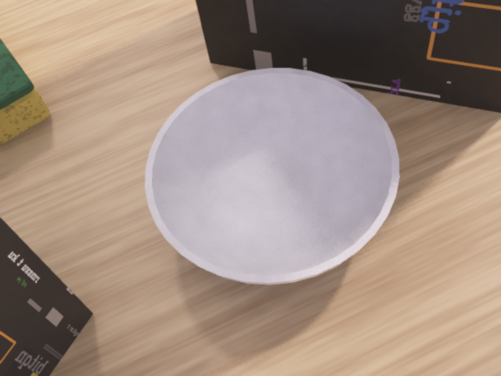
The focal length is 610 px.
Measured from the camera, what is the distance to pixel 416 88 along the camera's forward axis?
29.6cm

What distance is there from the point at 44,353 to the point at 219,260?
0.08m

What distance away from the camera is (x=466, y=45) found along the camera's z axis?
263mm

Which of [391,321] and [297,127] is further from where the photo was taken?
[297,127]

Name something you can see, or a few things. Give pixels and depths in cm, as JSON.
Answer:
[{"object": "bowl", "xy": [272, 175], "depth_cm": 28.3}]

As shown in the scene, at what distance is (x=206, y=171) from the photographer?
11.20 inches

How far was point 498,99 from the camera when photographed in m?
0.28

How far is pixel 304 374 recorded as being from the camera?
238 mm

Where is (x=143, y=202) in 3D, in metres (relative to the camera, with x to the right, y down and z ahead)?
(-0.051, 0.007, 0.288)

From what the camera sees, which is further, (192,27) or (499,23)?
(192,27)

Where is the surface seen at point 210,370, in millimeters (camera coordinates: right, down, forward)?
(-16, 73, 243)

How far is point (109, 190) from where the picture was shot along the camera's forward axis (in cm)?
29.4

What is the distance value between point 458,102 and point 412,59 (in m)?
0.03

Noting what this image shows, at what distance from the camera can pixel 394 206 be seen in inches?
10.73

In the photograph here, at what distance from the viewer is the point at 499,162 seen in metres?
0.28

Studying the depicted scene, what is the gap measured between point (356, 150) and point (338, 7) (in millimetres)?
64

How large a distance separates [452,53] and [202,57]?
133 millimetres

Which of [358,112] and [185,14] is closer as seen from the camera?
[358,112]
